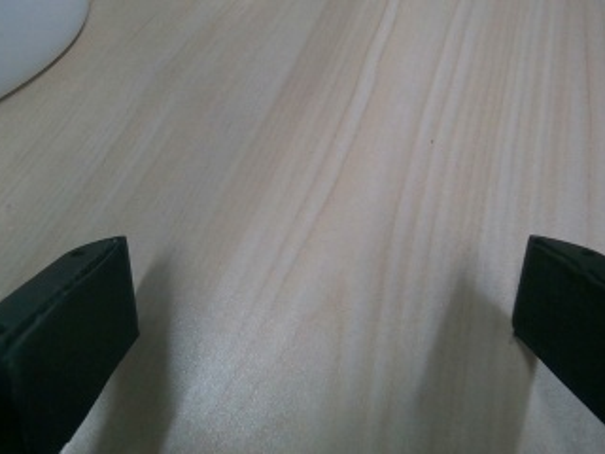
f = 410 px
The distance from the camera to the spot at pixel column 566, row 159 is 0.127 m.
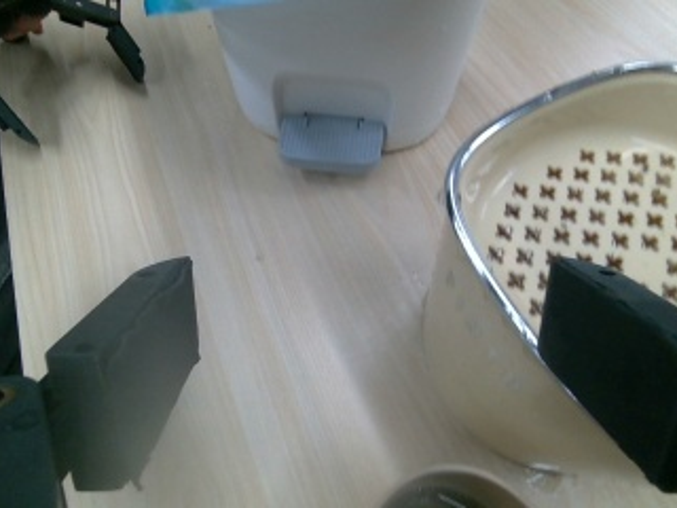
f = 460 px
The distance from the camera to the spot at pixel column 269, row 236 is 0.301 m.
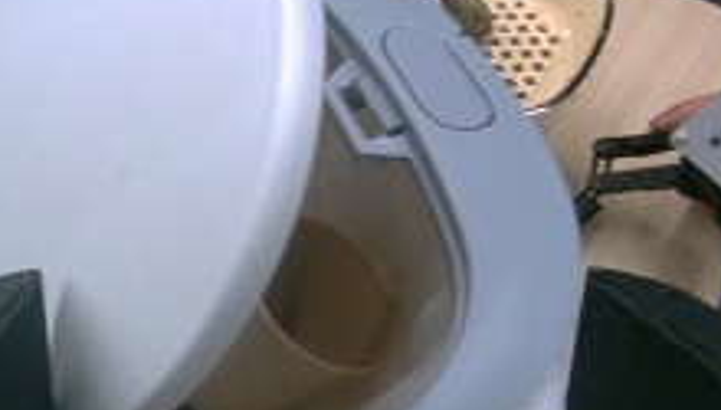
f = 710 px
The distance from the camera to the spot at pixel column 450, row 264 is 0.173 m.
